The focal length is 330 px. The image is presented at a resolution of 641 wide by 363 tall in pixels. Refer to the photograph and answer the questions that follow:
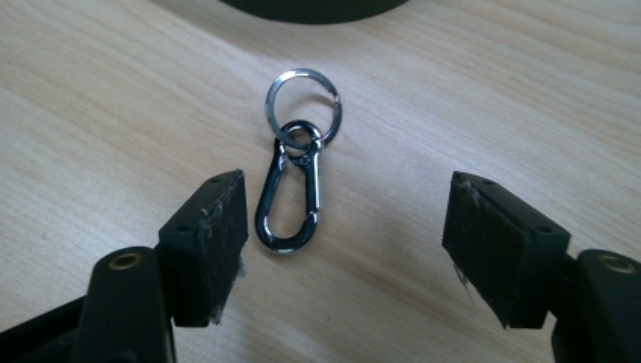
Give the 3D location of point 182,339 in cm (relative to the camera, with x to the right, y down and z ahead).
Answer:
(-4.7, 5.4, 11.3)

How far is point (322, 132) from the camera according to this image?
12.9cm

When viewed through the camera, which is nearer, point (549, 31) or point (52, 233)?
point (52, 233)

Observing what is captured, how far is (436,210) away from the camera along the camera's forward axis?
0.408 ft

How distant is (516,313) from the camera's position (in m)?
0.071

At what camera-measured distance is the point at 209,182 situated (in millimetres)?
92

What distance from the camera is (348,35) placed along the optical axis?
137 mm

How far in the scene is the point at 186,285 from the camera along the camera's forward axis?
0.068m

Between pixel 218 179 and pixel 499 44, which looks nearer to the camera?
pixel 218 179

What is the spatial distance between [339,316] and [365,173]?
2.10 inches

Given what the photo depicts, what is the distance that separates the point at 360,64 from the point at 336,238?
0.234 feet

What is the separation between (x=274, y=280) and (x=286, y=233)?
1.7cm

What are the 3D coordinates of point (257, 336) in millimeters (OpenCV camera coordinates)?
(-21, 54, 114)

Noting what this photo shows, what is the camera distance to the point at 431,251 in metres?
0.121

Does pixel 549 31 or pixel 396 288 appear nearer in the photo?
pixel 396 288

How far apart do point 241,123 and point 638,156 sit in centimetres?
15.9

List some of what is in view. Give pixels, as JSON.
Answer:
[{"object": "round key ring", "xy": [303, 106]}]

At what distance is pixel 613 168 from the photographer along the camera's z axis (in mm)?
129
